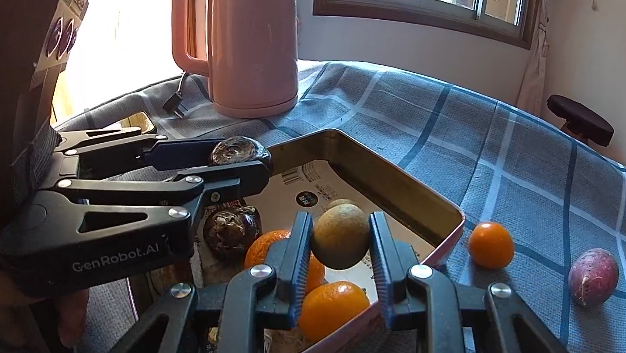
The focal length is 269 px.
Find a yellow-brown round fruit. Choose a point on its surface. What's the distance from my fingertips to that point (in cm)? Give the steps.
Where the fingertips would meet: pixel (339, 224), depth ≈ 12.9 cm
Yellow-brown round fruit: pixel (340, 236), depth ≈ 10.4 cm
Ahead = object depth − fingertip depth = 10.4 − 12.9 = -2.5 cm
Right of the fingertips ≈ 0.0 cm
Down from the fingertips ≈ -0.2 cm
Straight-line distance = √(ahead² + right² + down²) = √((-2.5)² + 0.0² + (-0.2)²) = 2.5 cm
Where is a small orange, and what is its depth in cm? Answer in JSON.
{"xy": [491, 245], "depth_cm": 16.8}
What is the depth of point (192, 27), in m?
0.857
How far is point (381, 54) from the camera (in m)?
1.256
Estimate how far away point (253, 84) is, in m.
0.350
